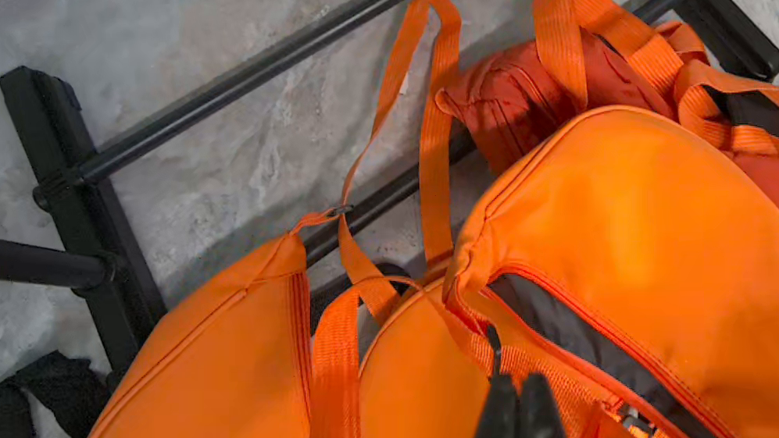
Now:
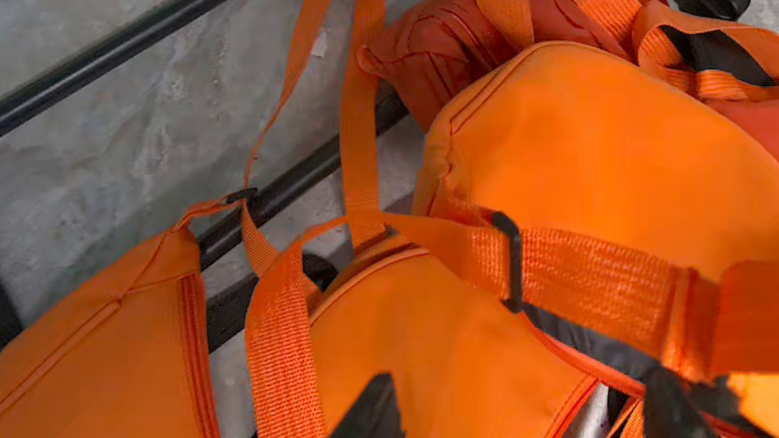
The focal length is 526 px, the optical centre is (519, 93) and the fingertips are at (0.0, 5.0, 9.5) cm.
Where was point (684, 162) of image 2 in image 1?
[705, 225]
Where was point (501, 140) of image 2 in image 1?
[539, 206]
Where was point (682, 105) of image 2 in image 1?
[711, 171]
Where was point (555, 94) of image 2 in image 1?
[595, 162]
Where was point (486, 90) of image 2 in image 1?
[532, 163]
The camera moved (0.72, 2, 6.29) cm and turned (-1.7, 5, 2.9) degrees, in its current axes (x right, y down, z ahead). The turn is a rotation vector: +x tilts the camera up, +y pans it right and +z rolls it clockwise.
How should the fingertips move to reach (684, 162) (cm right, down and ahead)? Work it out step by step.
Same point in image 1: (705, 225)
Lens distortion: small, but non-square pixels can throw off triangulation
Depth by eye: about 24.3 cm
Right of the camera: about 7.6 cm
Down from the camera: about 2.9 cm
Offset = (right, down, depth) - fingertips = (7.6, 2.9, 24.3) - (0.0, 5.0, 9.5) = (7.6, -2.1, 14.8) cm
If I closed now, would that point be between the fingertips? no
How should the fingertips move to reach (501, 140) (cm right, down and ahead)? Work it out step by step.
Same point in image 1: (539, 206)
Lens distortion: small, but non-square pixels can throw off triangulation
Depth by eye: about 24.9 cm
Right of the camera = (x - centre x) * depth / focal length = (501 - 519) * 24.9 / 526 = -0.9 cm
Down from the camera = (y - centre y) * depth / focal length = (140 - 93) * 24.9 / 526 = 2.2 cm
Offset = (right, down, depth) - fingertips = (-0.9, 2.2, 24.9) - (0.0, 5.0, 9.5) = (-0.9, -2.8, 15.4) cm
If I closed now, would that point be between the fingertips? no
